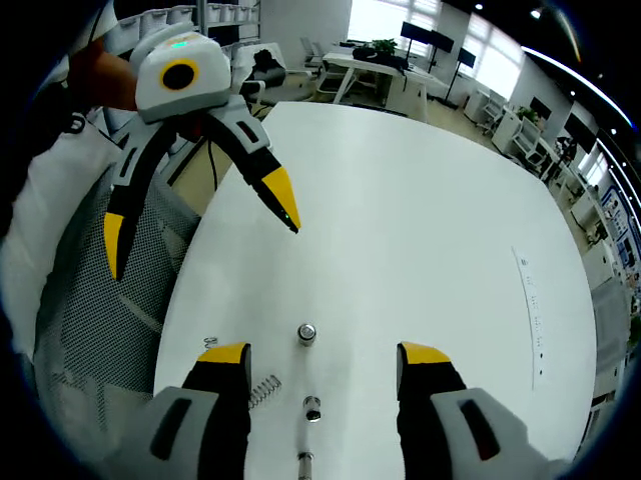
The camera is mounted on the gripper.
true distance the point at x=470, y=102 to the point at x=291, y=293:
487 cm
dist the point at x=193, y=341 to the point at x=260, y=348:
8 cm
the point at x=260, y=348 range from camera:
20 cm
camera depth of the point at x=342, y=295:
24 cm
